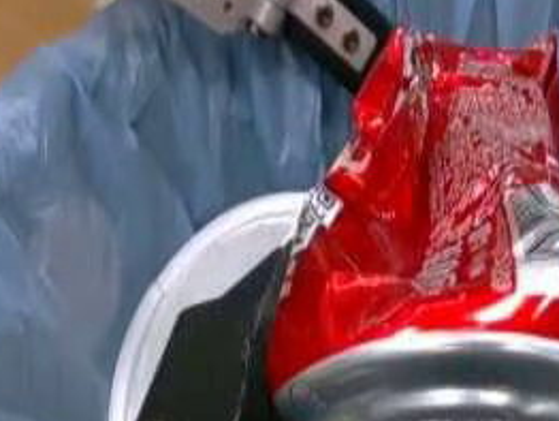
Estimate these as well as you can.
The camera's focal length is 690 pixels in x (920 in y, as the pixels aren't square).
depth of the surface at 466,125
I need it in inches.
4.8 inches
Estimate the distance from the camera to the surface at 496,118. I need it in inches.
4.9 inches
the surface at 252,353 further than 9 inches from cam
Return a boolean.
false
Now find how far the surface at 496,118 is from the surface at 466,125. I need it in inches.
0.2 inches
